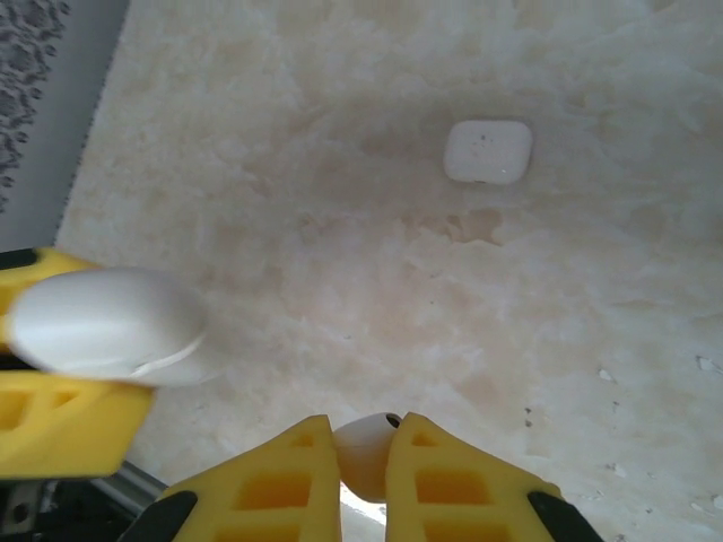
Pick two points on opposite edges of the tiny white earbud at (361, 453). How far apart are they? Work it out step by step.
Real span ≈ 1.5 cm
Opposite edges: (354, 492), (369, 416)
Span in pixels = √((369 − 354)² + (492 − 416)²) = 77 px
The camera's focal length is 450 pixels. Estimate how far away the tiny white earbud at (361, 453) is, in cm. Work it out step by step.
Distance from the camera = focal length × real span ÷ span in pixels = 450 × 1.5 ÷ 77 = 8.8 cm
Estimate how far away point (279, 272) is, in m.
0.392
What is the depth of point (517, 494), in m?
0.063
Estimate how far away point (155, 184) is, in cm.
49.1
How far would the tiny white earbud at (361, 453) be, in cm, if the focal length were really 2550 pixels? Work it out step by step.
Distance from the camera = focal length × real span ÷ span in pixels = 2550 × 1.5 ÷ 77 = 49.7 cm
